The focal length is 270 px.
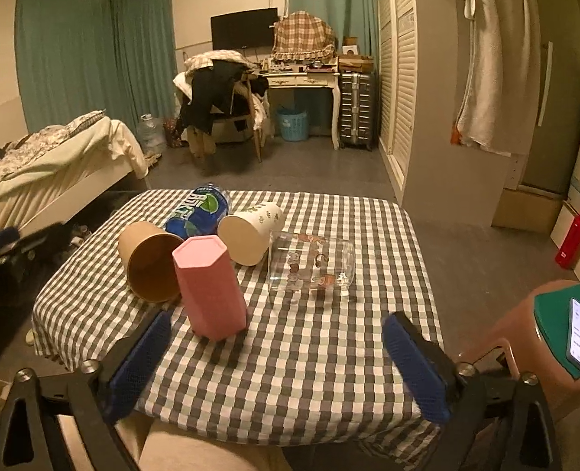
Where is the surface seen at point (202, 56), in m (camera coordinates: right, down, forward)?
(-0.558, -1.174, 1.393)

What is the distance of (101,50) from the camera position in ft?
6.992

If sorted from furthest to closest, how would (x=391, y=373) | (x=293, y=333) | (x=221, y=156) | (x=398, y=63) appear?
(x=221, y=156) → (x=398, y=63) → (x=293, y=333) → (x=391, y=373)

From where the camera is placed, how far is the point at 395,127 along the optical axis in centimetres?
175.3

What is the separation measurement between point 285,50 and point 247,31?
50.6cm

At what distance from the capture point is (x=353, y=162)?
6.718 feet

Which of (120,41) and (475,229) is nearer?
(475,229)

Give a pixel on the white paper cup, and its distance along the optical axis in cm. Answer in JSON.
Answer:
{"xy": [250, 233], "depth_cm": 32.4}

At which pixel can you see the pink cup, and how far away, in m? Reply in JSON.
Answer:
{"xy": [209, 291], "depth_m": 0.226}

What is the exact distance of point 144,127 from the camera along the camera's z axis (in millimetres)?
2356

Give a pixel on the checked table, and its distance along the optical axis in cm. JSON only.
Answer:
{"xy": [322, 356], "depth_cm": 23.9}

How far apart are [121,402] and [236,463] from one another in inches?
8.25

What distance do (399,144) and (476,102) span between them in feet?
2.514

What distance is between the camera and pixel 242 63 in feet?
5.161

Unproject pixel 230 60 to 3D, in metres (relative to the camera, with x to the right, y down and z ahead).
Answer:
(-0.389, -1.189, 1.502)

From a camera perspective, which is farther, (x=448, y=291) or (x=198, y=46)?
(x=198, y=46)

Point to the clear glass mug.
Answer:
(311,267)

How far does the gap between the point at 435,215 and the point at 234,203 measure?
121.5cm

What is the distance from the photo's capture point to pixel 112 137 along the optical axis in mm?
1246

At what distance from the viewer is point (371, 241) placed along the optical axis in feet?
1.264

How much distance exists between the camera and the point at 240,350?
247mm
